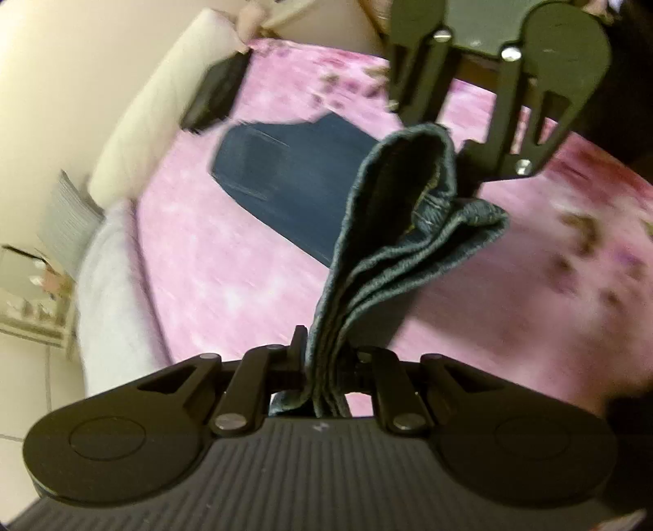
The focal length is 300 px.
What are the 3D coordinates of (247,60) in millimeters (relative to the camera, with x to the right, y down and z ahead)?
(-285, -760, 901)

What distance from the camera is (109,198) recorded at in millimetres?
1168

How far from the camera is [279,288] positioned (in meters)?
0.586

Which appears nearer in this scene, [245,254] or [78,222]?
[245,254]

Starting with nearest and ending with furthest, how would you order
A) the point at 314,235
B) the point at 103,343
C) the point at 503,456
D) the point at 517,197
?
the point at 503,456 < the point at 517,197 < the point at 314,235 < the point at 103,343

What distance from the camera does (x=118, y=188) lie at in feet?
3.829

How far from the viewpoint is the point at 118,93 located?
0.989 meters

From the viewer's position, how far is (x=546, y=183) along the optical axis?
12.69 inches

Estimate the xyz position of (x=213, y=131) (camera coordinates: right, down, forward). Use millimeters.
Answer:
(-397, -480, 948)

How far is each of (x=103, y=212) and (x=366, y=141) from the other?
4.267ft

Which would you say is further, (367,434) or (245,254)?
(245,254)

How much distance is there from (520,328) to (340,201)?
0.350 m

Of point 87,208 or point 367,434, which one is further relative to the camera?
point 87,208

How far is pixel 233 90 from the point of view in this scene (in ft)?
2.915

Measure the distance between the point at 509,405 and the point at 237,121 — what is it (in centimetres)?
98.1

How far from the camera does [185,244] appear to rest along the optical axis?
0.870m

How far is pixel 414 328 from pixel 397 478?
1.262 ft

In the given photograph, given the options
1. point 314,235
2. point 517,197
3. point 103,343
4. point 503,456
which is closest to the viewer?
point 503,456

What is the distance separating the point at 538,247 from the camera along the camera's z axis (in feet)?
1.049

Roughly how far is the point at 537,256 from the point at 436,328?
0.170m

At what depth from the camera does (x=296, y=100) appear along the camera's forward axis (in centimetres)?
67.7

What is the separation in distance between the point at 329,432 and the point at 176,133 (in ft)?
4.702

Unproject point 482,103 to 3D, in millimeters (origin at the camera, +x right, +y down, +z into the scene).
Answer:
(254, -263, 386)
